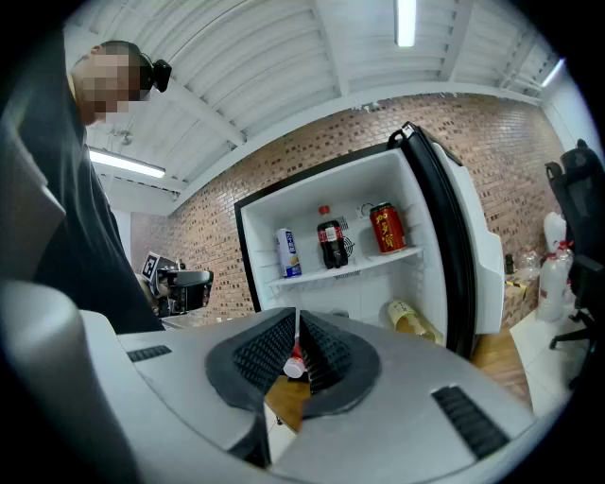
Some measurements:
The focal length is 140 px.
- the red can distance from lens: 12.5 inches.
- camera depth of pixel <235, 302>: 68.2 inches.
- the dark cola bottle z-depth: 14.8 inches.
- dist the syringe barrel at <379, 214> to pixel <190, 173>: Not found.
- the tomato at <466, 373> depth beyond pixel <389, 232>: Not visible.
